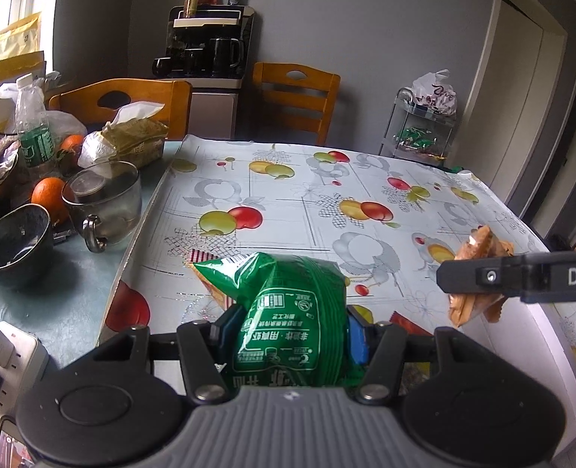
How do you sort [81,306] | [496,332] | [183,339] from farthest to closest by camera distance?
[496,332] > [81,306] > [183,339]

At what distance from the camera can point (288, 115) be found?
4.328 ft

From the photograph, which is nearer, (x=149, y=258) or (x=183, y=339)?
(x=183, y=339)

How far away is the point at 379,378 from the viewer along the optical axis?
63 mm

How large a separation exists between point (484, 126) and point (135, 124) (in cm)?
237.2

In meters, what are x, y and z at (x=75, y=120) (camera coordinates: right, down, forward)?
(-0.475, -0.258, 0.447)

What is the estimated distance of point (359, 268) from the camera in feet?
1.158

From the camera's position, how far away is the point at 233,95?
1.002m

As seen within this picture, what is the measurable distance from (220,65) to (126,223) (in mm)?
1075

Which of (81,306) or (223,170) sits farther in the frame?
(223,170)

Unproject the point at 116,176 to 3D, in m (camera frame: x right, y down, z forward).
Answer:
(-0.257, -0.087, 0.354)

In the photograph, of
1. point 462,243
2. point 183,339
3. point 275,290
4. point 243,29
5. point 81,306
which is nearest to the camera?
point 183,339

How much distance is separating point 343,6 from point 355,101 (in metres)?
0.556

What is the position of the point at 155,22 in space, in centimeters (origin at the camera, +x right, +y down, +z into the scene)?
(-67.3, -108.6, 98.9)

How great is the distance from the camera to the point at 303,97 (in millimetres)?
1273

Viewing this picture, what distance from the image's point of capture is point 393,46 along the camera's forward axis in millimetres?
1168

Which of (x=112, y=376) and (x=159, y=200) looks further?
(x=159, y=200)

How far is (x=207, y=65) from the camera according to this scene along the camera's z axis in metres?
1.056

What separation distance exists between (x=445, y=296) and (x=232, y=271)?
12.48 inches

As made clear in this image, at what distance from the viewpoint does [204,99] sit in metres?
0.986

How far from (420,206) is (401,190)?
0.061m

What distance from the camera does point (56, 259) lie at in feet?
0.891

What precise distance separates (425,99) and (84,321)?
153.4 cm
